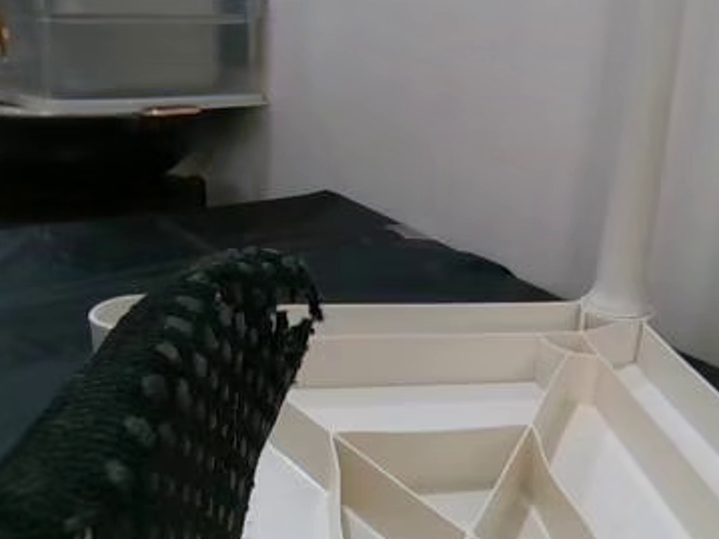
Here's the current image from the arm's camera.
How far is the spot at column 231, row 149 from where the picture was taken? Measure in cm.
Roughly 115.8 centimetres.
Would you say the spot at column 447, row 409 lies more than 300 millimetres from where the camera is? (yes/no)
yes
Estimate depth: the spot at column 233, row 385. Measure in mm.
Roughly 84 millimetres.
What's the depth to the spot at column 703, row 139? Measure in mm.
Roughly 582 millimetres.
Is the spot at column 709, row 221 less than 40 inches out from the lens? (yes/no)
yes
